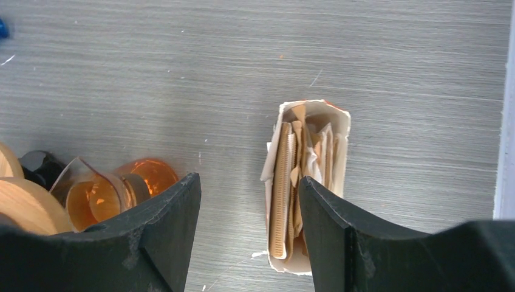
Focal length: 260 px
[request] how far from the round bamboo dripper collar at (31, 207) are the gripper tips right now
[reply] Approximately 13.3 cm
